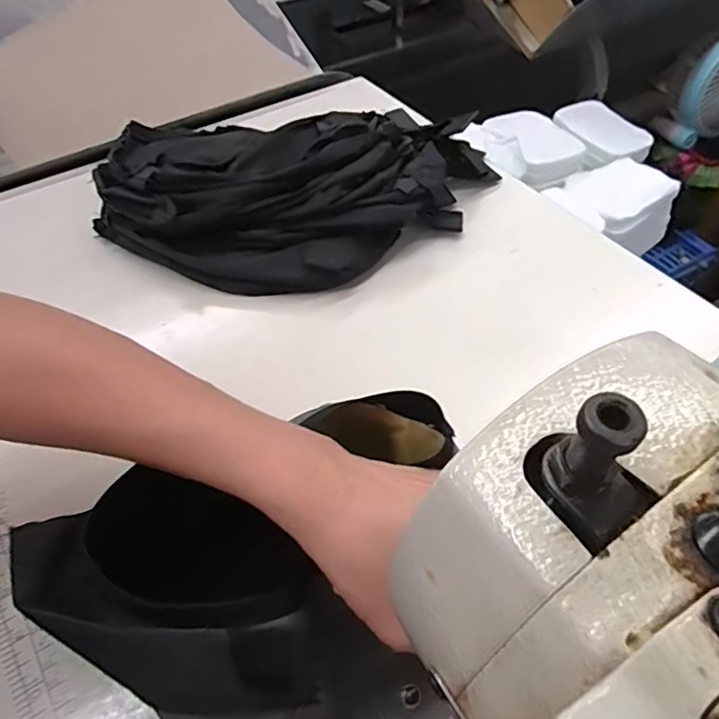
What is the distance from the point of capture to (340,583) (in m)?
0.23

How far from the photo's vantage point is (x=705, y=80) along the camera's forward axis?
4.168 ft

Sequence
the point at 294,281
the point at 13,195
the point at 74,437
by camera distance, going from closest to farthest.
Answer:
the point at 74,437
the point at 294,281
the point at 13,195

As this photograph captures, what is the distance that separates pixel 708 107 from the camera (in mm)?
1292

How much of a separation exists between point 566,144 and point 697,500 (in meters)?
0.98

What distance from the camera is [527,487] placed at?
0.330 feet

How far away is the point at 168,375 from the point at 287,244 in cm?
21.7

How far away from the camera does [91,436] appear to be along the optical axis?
0.26 meters

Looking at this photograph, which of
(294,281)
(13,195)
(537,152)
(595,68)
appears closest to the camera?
(294,281)

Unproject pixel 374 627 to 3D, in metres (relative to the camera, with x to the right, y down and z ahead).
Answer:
(0.006, 0.111, 0.233)

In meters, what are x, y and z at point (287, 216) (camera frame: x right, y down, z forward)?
(-0.057, -0.114, 0.449)

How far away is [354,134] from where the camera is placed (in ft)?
1.56

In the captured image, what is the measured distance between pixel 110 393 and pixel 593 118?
3.490ft

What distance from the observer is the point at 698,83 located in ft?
4.18

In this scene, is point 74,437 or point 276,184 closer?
point 74,437

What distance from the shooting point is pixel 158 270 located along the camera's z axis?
459mm

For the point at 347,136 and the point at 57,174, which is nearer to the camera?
the point at 347,136

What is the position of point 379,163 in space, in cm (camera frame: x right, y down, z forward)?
(1.7, -16.3, 47.0)

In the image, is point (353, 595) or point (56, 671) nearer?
point (353, 595)

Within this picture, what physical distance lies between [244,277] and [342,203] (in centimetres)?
9.8

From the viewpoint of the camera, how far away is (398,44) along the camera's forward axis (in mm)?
2123

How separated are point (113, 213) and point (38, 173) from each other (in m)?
0.15

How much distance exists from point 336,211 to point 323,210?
0.01 metres
